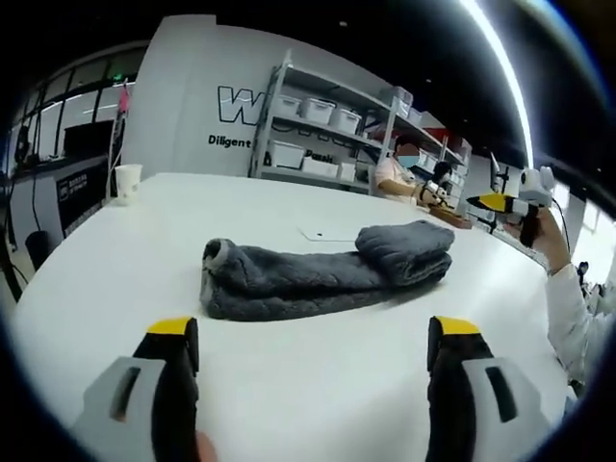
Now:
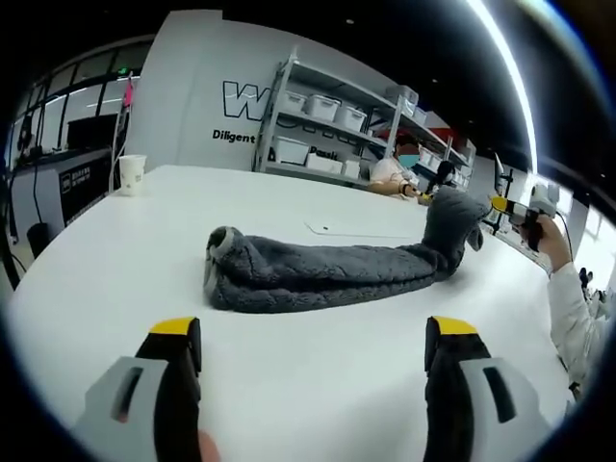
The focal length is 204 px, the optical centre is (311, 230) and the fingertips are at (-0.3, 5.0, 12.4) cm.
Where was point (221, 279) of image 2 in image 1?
[217, 289]
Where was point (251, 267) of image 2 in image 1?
[246, 277]
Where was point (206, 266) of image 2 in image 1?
[202, 276]
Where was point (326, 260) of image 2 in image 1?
[319, 268]
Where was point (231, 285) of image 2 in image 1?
[226, 295]
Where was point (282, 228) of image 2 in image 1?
[276, 235]
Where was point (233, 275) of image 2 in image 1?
[228, 286]
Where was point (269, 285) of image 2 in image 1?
[263, 294]
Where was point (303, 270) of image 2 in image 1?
[296, 279]
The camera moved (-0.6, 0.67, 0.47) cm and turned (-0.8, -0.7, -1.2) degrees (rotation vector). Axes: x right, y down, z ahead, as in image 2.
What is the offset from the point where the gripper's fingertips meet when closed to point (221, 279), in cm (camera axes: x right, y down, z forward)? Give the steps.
Match in image 1: (217, 289)
Lens distortion: too large to triangulate
Depth ~ 15.7 cm
Right of the camera ~ -7.6 cm
Down from the camera ~ 4.1 cm
Offset = (right, down, depth) - fingertips = (-7.6, 4.1, 15.7) - (-0.3, 5.0, 12.4) = (-7.3, -0.9, 3.3) cm
Between the fingers? no
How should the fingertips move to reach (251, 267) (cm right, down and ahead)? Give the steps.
Match in image 1: (246, 277)
Lens distortion: small
With the camera's turn undone = (246, 277) rotated by (0.8, 0.7, 1.2) degrees = (248, 273)
Disparity in y = 273 - 267 = 6 px, too small to triangulate
Depth ~ 16.8 cm
Right of the camera ~ -5.1 cm
Down from the camera ~ 3.2 cm
Offset = (right, down, depth) - fingertips = (-5.1, 3.2, 16.8) - (-0.3, 5.0, 12.4) = (-4.8, -1.8, 4.4) cm
Between the fingers? no
